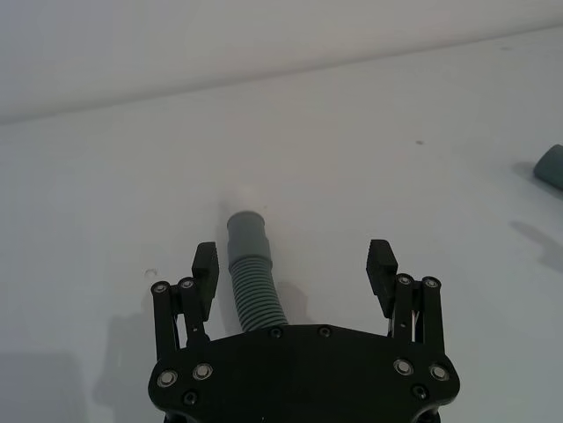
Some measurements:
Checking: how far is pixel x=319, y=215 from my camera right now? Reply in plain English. 25.1 centimeters, roughly.
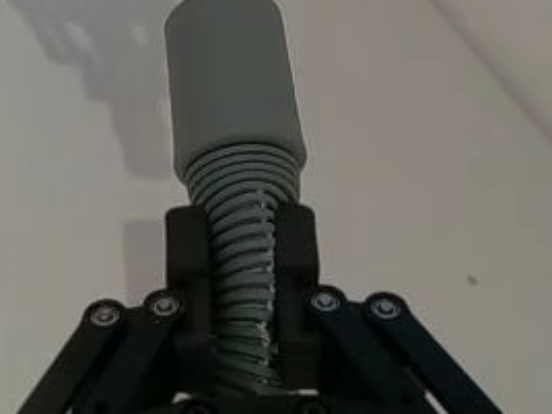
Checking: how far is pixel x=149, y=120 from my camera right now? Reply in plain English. 41.7 centimeters, roughly.
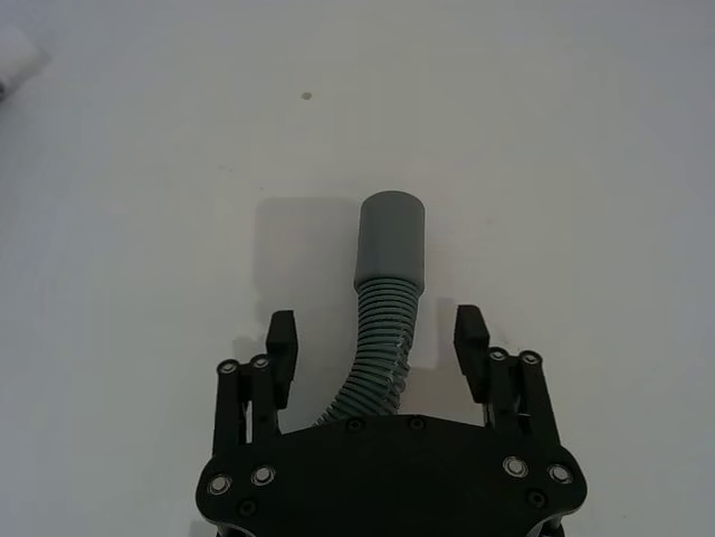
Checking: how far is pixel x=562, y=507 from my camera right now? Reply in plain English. 9.7 centimeters, roughly.
